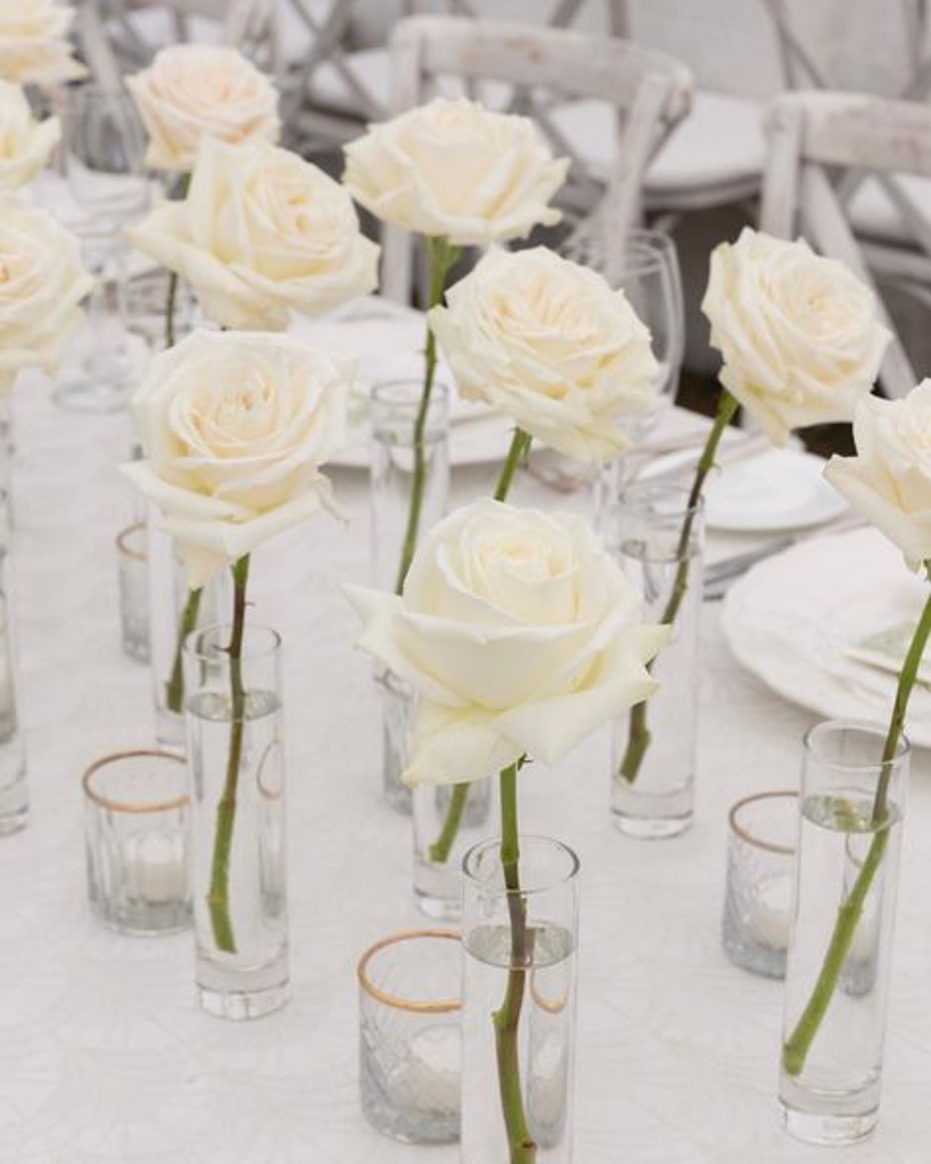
Is it the glass votive candle holder at (412,1034) or the clear glass bud vase at (839,934) that's larger?
Answer:
clear glass bud vase
Can you estimate how wide the clear glass bud vase at (839,934) actually is (cm)? Just the number.
Answer:
4
Of the white plate at (772,495) and the white votive candle at (156,867), which one is farther from the camera?
Answer:
white plate
